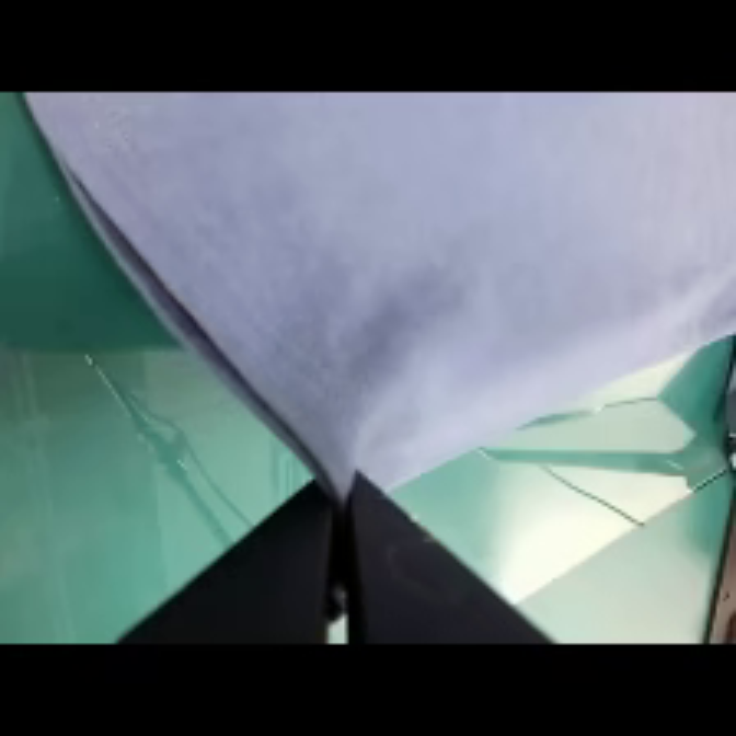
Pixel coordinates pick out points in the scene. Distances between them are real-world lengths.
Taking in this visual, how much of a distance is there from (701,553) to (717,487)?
1.91 inches

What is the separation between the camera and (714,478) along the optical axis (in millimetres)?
523

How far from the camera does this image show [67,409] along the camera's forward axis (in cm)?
22.6

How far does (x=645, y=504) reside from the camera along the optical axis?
1.559 feet

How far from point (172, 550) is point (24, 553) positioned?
0.049 meters

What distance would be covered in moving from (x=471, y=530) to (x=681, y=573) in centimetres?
23.9

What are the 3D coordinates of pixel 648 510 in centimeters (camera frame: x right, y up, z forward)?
(18.6, -7.9, 47.9)

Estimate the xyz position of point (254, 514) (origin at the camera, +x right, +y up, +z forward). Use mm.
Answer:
(-31, -47, 279)

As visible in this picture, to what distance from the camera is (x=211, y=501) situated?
0.268 metres

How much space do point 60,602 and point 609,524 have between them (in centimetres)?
31.9

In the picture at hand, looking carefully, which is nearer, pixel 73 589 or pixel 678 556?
pixel 73 589

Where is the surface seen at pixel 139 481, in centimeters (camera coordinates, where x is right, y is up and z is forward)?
(-6.4, -3.2, 25.0)

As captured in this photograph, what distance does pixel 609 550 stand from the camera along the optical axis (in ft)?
1.520

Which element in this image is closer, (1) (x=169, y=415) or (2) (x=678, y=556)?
(1) (x=169, y=415)

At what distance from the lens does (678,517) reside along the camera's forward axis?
508 millimetres

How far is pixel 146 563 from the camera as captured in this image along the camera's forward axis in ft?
0.858

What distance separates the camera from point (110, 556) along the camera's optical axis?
253mm

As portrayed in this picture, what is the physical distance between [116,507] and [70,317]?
68mm

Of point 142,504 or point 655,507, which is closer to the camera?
point 142,504

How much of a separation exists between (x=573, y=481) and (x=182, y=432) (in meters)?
0.241

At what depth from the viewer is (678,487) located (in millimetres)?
495
